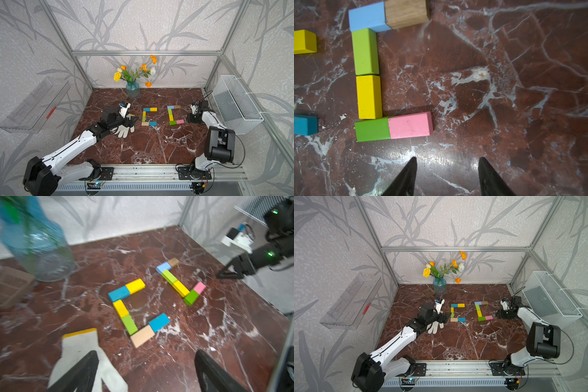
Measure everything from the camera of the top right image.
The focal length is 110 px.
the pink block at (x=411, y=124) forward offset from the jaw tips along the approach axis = 2.3 inches
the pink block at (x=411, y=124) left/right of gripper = Left
